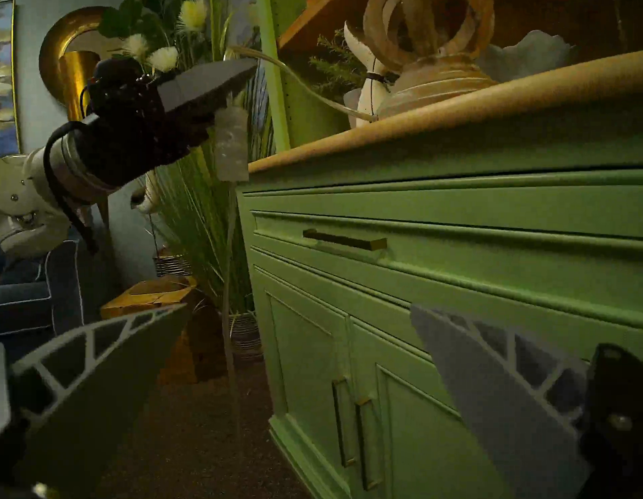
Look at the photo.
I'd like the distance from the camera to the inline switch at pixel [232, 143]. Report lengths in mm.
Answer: Approximately 261 millimetres
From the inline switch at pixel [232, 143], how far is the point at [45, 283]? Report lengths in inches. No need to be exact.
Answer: Approximately 54 inches
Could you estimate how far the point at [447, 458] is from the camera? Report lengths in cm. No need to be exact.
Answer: Approximately 35 centimetres
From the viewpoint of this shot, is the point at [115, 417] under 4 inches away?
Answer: Yes
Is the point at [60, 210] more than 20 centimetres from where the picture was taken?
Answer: Yes
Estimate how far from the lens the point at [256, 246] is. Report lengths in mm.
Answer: Approximately 762 millimetres
